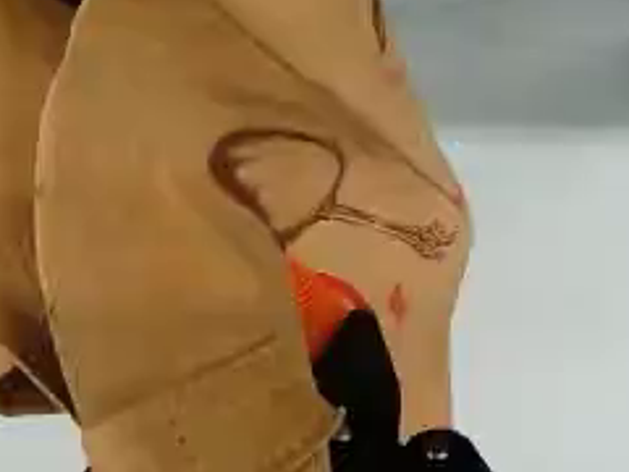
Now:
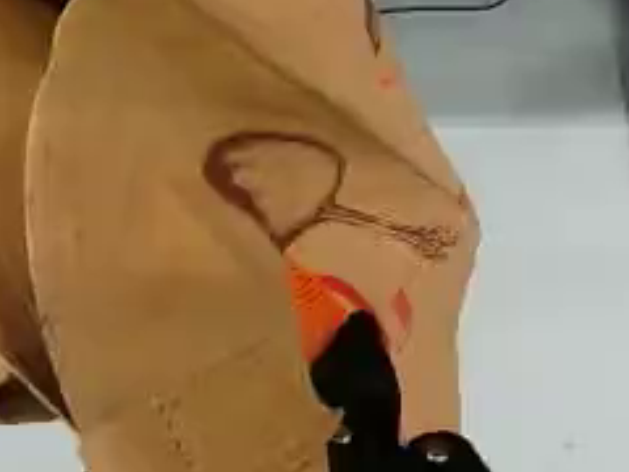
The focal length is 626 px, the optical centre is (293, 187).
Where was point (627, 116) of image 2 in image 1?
out of view
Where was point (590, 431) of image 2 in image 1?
out of view
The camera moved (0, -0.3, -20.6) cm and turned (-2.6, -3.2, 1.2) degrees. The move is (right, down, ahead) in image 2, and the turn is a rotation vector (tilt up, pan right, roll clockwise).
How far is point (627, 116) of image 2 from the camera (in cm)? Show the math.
In image 1: out of view, so can't triangulate
Depth: about 88.8 cm
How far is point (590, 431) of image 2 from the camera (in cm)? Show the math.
In image 1: out of view, so can't triangulate
Depth: about 80.4 cm
